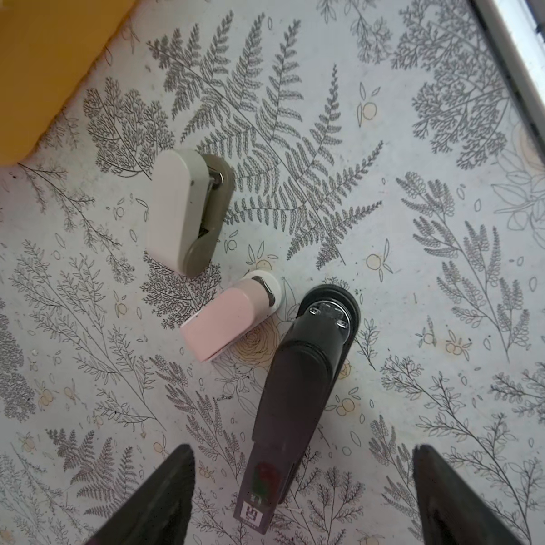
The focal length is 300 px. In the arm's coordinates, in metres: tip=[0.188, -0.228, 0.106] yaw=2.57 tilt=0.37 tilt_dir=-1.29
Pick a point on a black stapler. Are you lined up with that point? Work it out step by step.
Black stapler: pixel (298, 377)
Spot straight below the gripper: (328, 393)
Gap right in the image ≈ -0.013 m
Gap up in the image ≈ 0.006 m
Image right, in the arm's axes = (cos(yaw), sin(yaw)) = (cos(2.57), sin(2.57)) = (-0.841, 0.541)
Image up, in the arm's axes = (-sin(yaw), cos(yaw)) = (-0.541, -0.841)
Move = gap right × image right + gap up × image up = -0.013 × (-0.841, 0.541) + 0.006 × (-0.541, -0.841) = (0.008, -0.012) m
Goal = tip + move = (0.188, -0.228) + (0.008, -0.012) = (0.196, -0.240) m
Distance to move = √(0.008² + (-0.012)²) = 0.014 m
Lined up (within 0.02 m)? 0.014 < 0.02, so yes
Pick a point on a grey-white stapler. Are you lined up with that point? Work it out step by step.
Grey-white stapler: pixel (185, 207)
Spot straight below the gripper: (328, 393)
Gap right in the image ≈ -0.078 m
Gap up in the image ≈ 0.072 m
Image right, in the arm's axes = (cos(yaw), sin(yaw)) = (cos(2.57), sin(2.57)) = (-0.841, 0.541)
Image up, in the arm's axes = (-sin(yaw), cos(yaw)) = (-0.541, -0.841)
Move = gap right × image right + gap up × image up = -0.078 × (-0.841, 0.541) + 0.072 × (-0.541, -0.841) = (0.027, -0.103) m
Goal = tip + move = (0.188, -0.228) + (0.027, -0.103) = (0.215, -0.331) m
Distance to move = √(0.027² + (-0.103)²) = 0.106 m
Lined up (within 0.02 m)? 0.106 ≥ 0.02, so no
